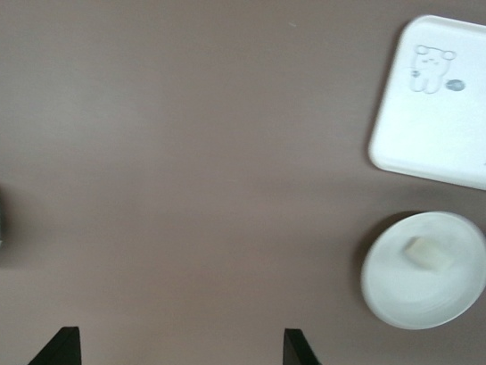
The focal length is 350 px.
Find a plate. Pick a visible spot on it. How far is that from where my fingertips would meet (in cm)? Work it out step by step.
Where the fingertips would meet: pixel (181, 348), depth ~ 16.4 cm
Plate: pixel (414, 299), depth ~ 58.3 cm
Forward = object depth - fingertip depth = 58.3 - 16.4 = 41.9 cm
Right of the fingertips ~ 36.9 cm
Down from the fingertips ~ 7.6 cm
Total distance = sqrt(forward**2 + right**2 + down**2) = sqrt(41.9**2 + 36.9**2 + 7.6**2) = 56.3 cm
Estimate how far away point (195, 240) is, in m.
0.57
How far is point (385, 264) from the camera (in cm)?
57.0
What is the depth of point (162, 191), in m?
0.55
